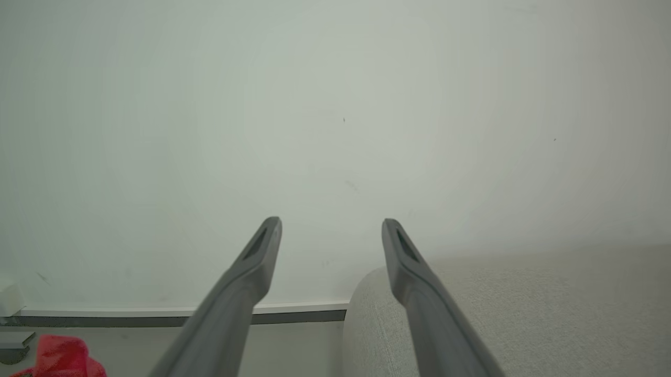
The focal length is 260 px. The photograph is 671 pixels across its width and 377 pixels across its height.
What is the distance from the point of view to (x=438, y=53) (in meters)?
0.56

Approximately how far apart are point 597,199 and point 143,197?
124.3 cm

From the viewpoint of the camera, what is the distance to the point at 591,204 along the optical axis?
70.6cm

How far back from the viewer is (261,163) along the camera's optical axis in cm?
62.7

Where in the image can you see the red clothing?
[61, 356]

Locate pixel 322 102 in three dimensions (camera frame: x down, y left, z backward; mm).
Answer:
(-246, 27, -589)

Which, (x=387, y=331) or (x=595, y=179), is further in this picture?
(x=595, y=179)

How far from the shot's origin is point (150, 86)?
0.56 metres

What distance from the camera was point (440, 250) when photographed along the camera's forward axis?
2.407 ft

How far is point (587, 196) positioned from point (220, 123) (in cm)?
100.5

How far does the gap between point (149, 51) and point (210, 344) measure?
28.00 inches

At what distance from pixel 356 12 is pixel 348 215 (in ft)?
1.51

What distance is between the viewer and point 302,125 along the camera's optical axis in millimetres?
603

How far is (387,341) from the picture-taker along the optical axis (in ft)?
1.10

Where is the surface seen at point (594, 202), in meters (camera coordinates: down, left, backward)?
(-0.018, -0.753, -0.705)

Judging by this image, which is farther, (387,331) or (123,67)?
(123,67)

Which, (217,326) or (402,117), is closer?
(217,326)

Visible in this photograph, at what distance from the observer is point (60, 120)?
0.57 meters

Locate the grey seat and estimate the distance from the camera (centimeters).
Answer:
(524,314), 31.6 centimeters
